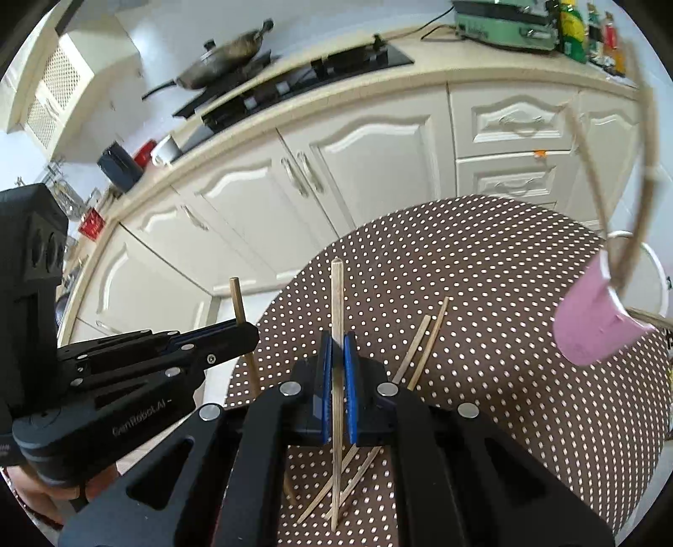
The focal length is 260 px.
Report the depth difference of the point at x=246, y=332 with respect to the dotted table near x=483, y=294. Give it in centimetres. -8.9
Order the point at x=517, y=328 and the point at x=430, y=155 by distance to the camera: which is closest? point at x=517, y=328
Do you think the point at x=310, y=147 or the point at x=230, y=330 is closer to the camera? point at x=230, y=330
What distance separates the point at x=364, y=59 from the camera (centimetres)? 52.1
